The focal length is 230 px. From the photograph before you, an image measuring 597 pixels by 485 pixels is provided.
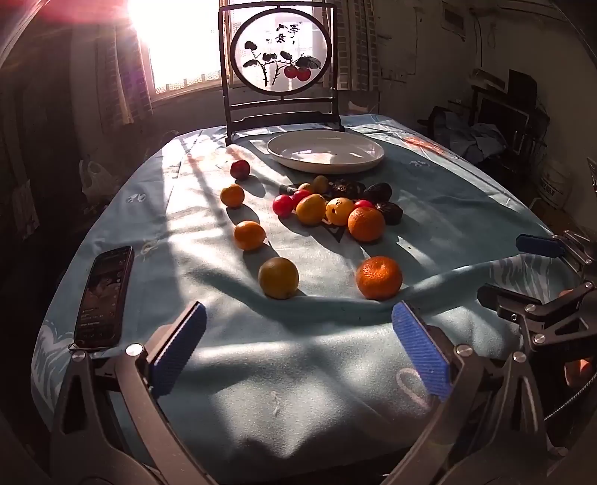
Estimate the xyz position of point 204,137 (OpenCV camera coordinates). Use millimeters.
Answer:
(-328, -347, 702)

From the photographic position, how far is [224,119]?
1.137 meters

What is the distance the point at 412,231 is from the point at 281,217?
185 millimetres

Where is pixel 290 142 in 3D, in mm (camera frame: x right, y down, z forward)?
(-19, -231, 532)

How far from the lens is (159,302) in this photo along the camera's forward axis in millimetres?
211

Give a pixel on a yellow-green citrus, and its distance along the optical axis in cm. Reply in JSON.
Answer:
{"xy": [278, 278], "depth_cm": 20.5}

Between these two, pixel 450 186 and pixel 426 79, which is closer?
pixel 450 186

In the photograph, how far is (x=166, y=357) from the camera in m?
0.068

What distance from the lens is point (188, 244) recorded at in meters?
0.279

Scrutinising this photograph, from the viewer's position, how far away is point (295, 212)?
0.995ft

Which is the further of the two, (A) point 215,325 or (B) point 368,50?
(B) point 368,50

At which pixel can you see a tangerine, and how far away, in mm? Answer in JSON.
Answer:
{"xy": [378, 278], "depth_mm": 194}

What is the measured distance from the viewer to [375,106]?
1195 mm

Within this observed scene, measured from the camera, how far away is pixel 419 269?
235 mm

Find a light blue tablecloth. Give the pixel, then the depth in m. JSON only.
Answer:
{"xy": [298, 373], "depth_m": 0.146}

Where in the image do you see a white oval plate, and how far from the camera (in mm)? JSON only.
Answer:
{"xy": [325, 151], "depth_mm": 514}

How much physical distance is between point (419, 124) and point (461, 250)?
4.541ft

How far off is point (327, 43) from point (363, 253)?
633 millimetres

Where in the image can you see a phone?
[102,296]

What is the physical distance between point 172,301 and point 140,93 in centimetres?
128.5

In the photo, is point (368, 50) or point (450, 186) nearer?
point (450, 186)

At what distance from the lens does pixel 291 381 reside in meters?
0.142
